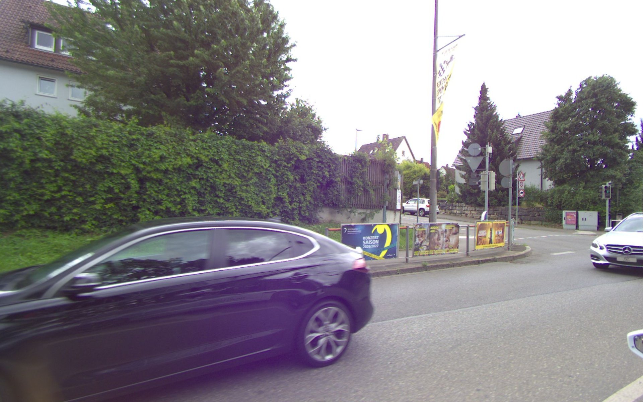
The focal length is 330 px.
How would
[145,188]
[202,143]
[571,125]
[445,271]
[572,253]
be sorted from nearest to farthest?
1. [445,271]
2. [145,188]
3. [202,143]
4. [572,253]
5. [571,125]

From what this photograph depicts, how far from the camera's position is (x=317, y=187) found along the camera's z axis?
1258 cm

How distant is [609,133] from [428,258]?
2488cm

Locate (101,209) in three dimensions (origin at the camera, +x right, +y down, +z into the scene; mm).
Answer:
(-5879, 143, 8714)

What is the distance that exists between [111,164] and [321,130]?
9382 mm

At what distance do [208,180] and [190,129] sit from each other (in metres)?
2.66

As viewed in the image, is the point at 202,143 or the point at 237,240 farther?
the point at 202,143

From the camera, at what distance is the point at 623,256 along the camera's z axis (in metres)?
8.49

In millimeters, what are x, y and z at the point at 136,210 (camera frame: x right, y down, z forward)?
(-5247, 203, 9228)

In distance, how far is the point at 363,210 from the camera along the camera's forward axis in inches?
538

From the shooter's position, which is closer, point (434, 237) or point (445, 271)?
point (445, 271)

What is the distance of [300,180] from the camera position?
1235 cm

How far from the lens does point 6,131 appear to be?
7.57m

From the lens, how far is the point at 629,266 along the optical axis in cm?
876

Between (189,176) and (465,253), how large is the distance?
28.5ft

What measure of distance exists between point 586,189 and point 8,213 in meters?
32.9

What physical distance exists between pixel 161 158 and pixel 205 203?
1696mm

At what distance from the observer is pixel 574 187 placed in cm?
2595

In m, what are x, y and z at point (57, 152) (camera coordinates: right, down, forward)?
(-6.68, -1.22, 8.28)

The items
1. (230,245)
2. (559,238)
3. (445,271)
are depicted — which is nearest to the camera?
(230,245)

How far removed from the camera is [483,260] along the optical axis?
9.85 metres

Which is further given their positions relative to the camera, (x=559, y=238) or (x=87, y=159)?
(x=559, y=238)

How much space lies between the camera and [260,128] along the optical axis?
14.1 metres
